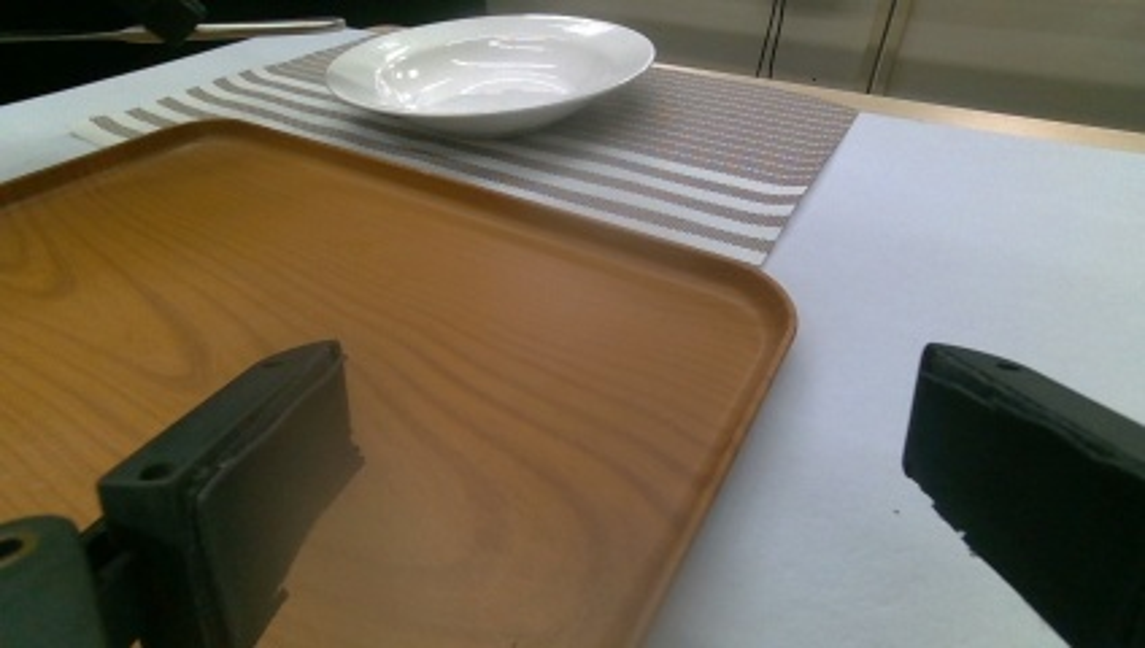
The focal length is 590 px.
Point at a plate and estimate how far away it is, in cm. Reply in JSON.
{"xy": [490, 74], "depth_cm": 43.1}
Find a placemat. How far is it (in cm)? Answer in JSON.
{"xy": [684, 160], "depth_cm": 32.7}
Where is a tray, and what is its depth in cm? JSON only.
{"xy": [565, 346], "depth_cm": 20.9}
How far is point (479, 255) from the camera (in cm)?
25.6
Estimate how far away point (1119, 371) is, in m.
0.197
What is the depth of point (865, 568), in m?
0.149
